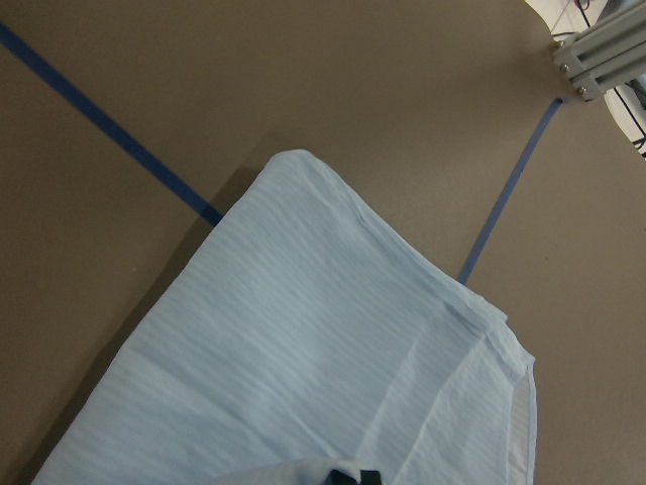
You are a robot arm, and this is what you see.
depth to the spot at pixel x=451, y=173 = 42 cm
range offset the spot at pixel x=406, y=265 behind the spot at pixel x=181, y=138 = 6 cm
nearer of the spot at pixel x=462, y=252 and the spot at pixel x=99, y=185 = The spot at pixel x=99, y=185
